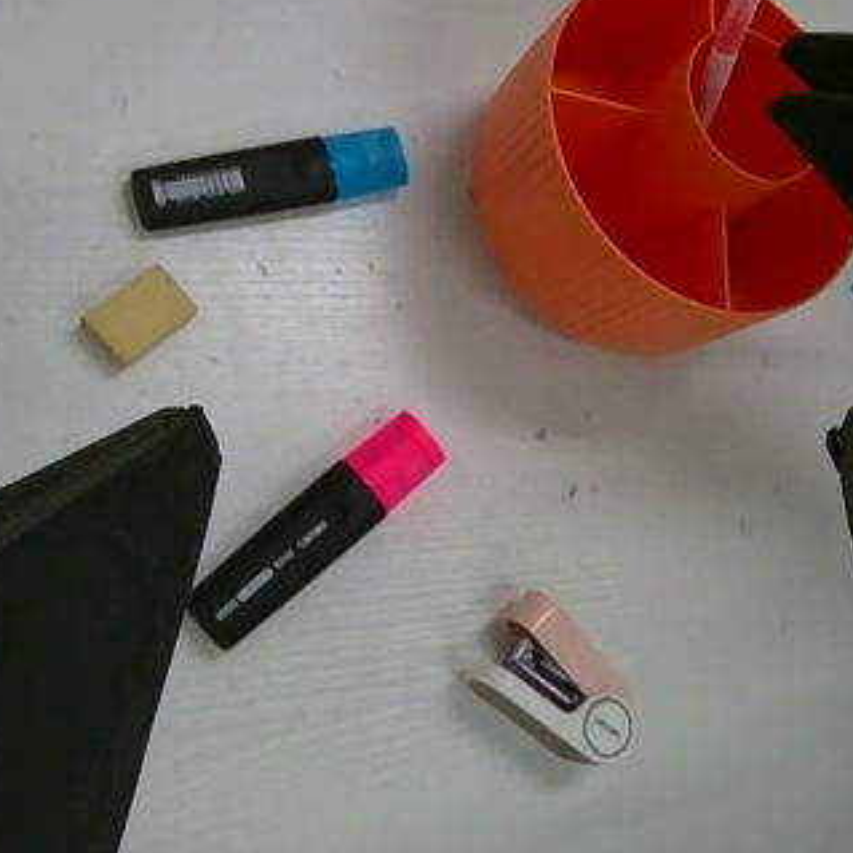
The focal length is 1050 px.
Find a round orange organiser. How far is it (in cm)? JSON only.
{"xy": [611, 260], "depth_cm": 36.8}
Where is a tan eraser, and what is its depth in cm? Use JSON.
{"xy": [143, 314], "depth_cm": 36.3}
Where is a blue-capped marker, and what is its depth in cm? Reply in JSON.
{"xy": [274, 177], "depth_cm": 39.6}
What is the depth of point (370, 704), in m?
0.38
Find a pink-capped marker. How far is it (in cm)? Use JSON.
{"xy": [316, 530], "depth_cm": 36.8}
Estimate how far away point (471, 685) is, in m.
0.39
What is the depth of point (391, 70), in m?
0.45
